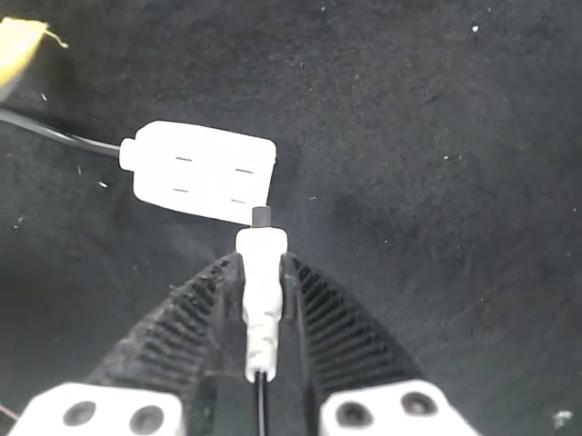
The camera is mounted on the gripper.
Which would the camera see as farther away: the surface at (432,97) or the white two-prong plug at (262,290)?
The surface at (432,97).
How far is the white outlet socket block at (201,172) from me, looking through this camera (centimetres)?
~14.4 centimetres.
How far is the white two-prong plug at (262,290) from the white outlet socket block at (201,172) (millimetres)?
~48 millimetres.
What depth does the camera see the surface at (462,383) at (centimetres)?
~19.9 centimetres.
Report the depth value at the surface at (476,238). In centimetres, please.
~17.1 centimetres.
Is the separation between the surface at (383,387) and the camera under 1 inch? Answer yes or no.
No.
